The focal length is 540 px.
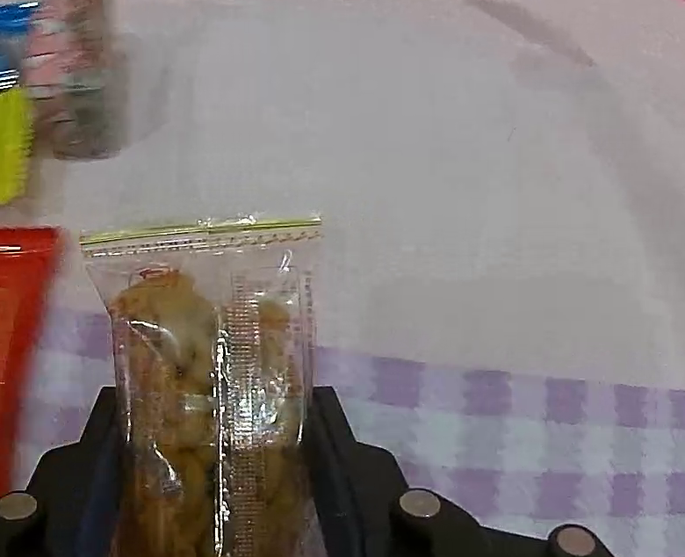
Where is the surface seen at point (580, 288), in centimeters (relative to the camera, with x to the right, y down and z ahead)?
(7.5, 0.3, 15.8)

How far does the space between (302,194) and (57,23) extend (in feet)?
0.30

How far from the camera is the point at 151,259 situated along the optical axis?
118mm

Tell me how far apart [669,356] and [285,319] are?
0.424 ft

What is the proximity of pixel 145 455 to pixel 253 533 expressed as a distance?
0.089ft

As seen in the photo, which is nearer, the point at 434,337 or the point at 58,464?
the point at 58,464

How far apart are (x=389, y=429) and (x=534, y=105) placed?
12.8 cm

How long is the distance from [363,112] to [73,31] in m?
0.09

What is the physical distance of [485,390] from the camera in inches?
5.53

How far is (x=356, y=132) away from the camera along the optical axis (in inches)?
6.59

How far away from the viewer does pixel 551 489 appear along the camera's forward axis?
0.435ft

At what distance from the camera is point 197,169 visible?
0.15 meters

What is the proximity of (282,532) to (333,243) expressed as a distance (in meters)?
0.08

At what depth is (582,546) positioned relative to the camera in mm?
73

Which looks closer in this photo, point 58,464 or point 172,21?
point 58,464

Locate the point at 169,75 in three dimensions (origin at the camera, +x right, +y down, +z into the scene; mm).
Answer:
(-56, -69, 167)

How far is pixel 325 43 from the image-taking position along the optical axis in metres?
0.18

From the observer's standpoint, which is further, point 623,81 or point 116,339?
point 623,81

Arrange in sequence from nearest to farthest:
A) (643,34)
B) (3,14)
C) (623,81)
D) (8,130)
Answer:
(8,130), (3,14), (623,81), (643,34)

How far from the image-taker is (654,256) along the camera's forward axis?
0.555 feet

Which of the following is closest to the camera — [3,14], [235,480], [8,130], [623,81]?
[235,480]

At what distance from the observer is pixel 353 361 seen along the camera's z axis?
138mm

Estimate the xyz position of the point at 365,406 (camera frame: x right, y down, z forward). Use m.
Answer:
(0.007, 0.032, 0.133)
